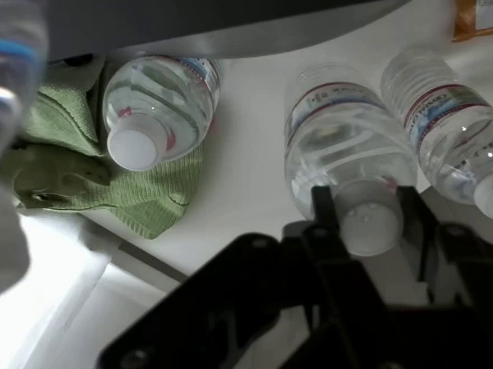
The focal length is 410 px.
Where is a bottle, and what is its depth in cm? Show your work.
Pixel: (465, 143)
Edge pixels: (422, 170), (487, 104)
Size in the image = √((487 − 422)² + (170 − 104)²) = 93 px
Real size ≈ 5.7 cm
Depth = focal length × real size / size in the image = 410 × 5.7 / 93 = 25.1 cm
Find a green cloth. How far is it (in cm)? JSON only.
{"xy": [147, 196], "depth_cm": 39.8}
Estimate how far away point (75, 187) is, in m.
0.37
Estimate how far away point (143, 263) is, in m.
0.48
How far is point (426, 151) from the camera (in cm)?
27.1
